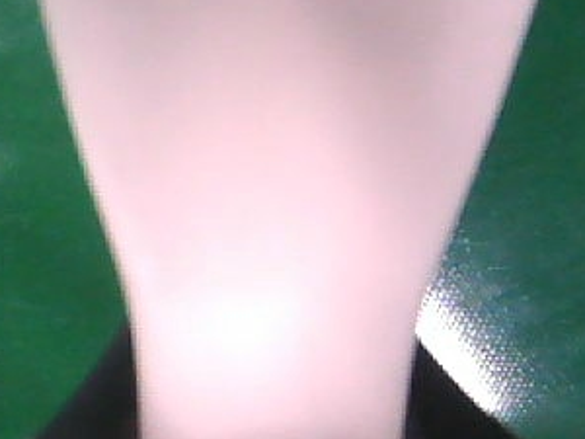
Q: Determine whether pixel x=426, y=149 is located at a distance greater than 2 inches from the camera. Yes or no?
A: yes
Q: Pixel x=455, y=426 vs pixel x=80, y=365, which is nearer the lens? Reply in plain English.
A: The nearer one is pixel x=455, y=426.
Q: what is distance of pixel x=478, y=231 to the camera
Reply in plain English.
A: Its depth is about 6.7 inches.
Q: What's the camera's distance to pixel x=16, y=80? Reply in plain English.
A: I'd say 6.2 inches.
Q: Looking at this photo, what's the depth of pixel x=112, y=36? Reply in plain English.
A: Roughly 3.2 inches from the viewpoint.
